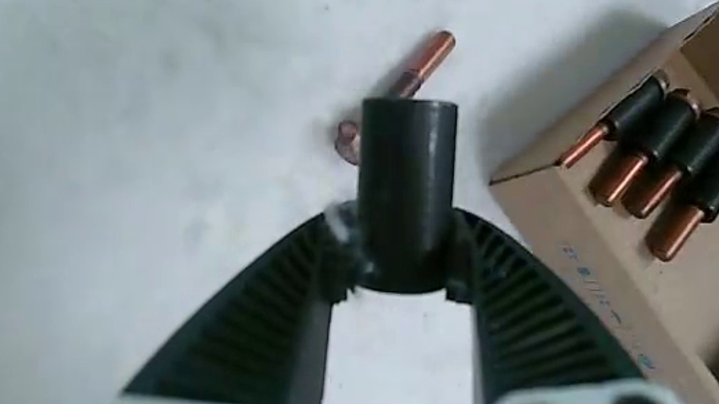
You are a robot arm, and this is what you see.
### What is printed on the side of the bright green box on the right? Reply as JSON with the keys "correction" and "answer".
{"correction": "The box is brown cardboard, not bright green.", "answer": "Small blue markings"}

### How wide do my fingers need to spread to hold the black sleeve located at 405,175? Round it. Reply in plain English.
The black sleeve located at 405,175: about 2 centimetres.

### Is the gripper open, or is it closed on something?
Closed on an object

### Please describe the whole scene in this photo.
A black gripper holds a black cylindrical sleeve above a pale surface, with a copper-coloured bolt lying behind it. On the right is a cardboard box containing several copper-coloured bolts with black sleeves on them.

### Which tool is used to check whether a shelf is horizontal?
A spirit level

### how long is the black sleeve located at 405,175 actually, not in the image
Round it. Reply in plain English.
Estimated 4 centimetres.

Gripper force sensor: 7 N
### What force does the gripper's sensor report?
7 N

